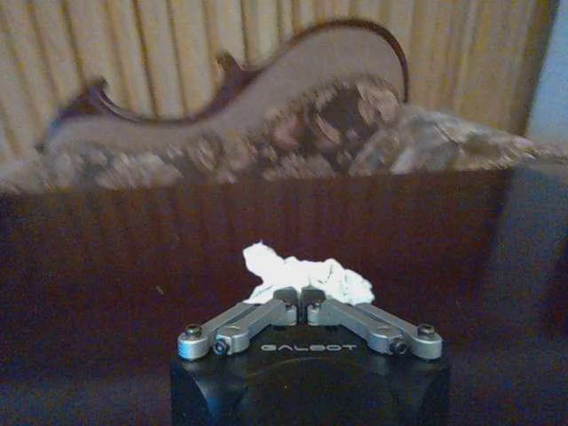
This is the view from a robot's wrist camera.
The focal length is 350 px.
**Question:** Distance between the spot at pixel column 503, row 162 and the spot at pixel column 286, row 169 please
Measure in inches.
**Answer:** About 28.5 inches

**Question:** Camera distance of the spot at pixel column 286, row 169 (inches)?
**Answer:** About 52.4 inches

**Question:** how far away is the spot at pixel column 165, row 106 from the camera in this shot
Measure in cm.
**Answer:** About 204.5 centimetres

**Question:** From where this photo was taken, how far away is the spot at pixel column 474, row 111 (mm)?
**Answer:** About 2137 millimetres

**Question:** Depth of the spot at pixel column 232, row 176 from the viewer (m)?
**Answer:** About 1.356 metres

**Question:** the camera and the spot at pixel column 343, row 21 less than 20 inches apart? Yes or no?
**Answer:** No

